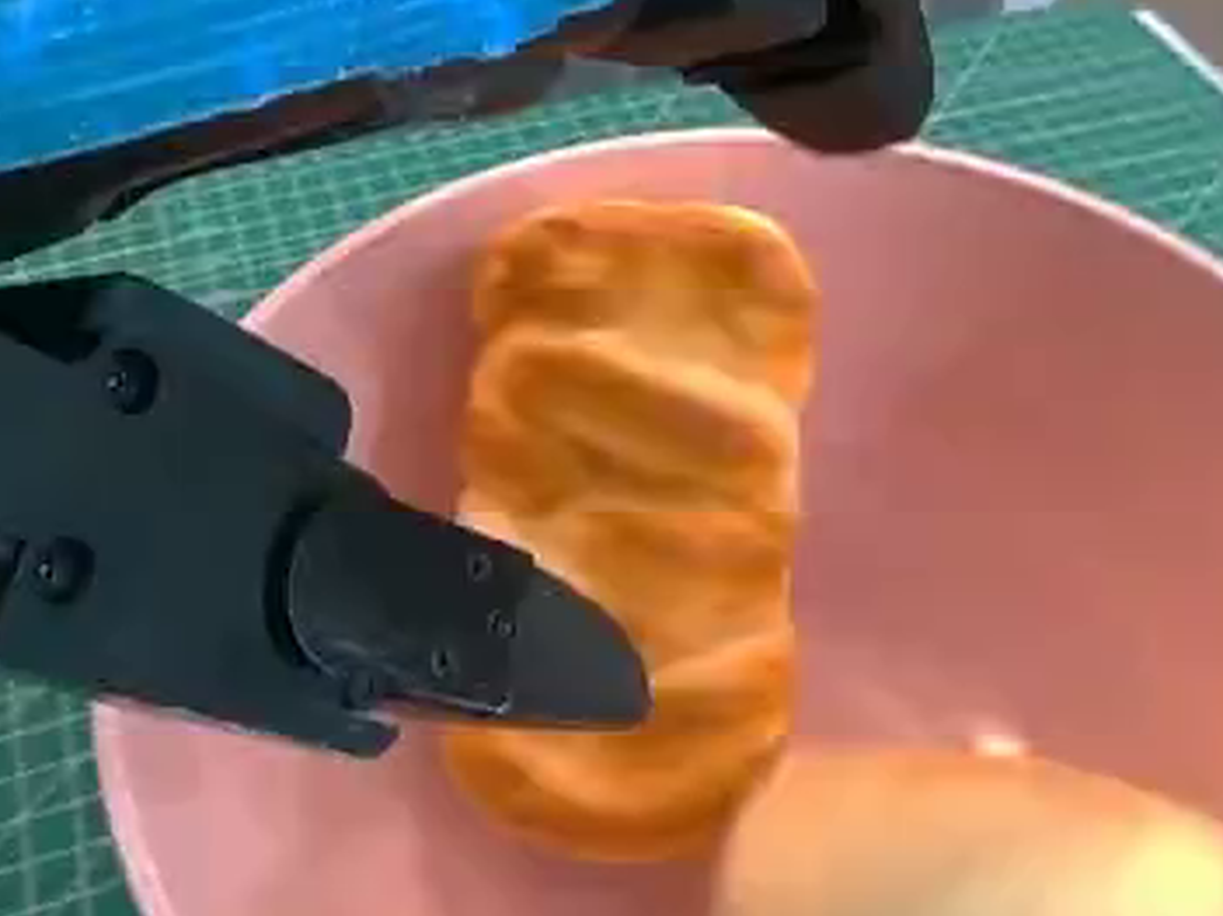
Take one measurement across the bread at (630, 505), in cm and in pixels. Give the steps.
Physical size ≈ 9.9 cm
Endpoints: (610, 859), (649, 202)
Size in the image = sqrt((649 - 610)^2 + (859 - 202)^2) = 658 px
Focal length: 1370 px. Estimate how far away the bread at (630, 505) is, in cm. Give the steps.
Depth = focal length * physical size / size in the image = 1370 * 9.9 / 658 = 20.6 cm
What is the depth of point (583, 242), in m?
0.212
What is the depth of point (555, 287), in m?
0.212
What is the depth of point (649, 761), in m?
0.201
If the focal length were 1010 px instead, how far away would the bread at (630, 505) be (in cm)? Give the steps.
Depth = focal length * physical size / size in the image = 1010 * 9.9 / 658 = 15.2 cm
